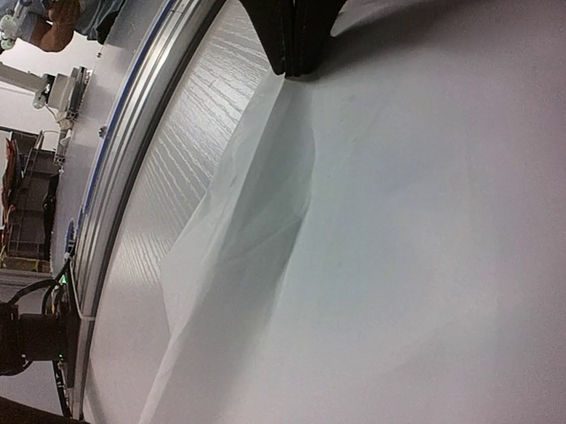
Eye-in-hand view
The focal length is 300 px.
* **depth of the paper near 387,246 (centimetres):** 7.0
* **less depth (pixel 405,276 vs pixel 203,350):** pixel 405,276
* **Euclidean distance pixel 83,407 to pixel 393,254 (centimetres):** 51.2
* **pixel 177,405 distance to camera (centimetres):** 12.7
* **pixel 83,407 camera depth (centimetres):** 32.2
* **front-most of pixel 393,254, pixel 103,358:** pixel 393,254
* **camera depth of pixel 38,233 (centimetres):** 68.1
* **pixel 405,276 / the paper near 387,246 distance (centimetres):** 0.9
